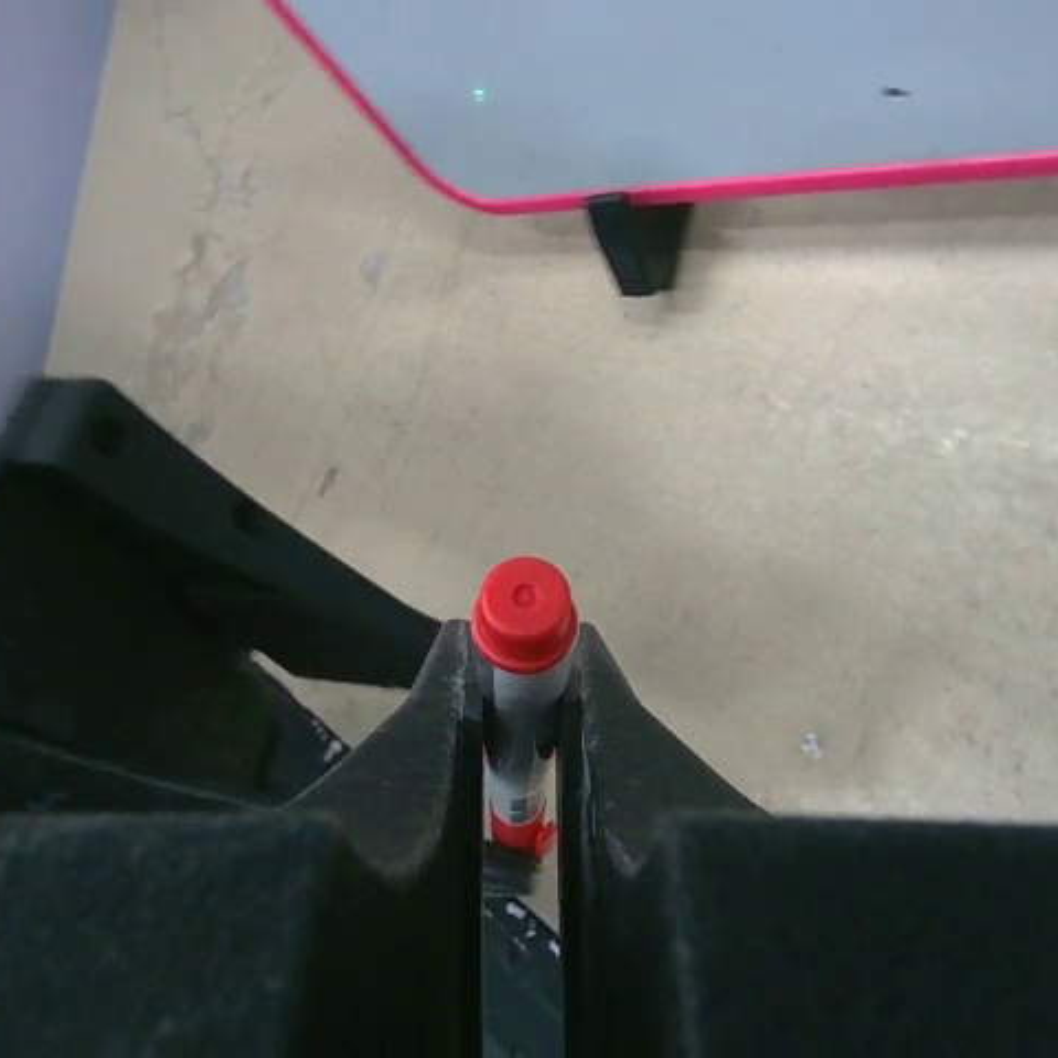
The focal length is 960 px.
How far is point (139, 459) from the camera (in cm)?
18.2
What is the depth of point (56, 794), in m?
0.161
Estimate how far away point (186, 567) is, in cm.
19.2
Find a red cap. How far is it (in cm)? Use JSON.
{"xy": [521, 611], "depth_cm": 10.0}
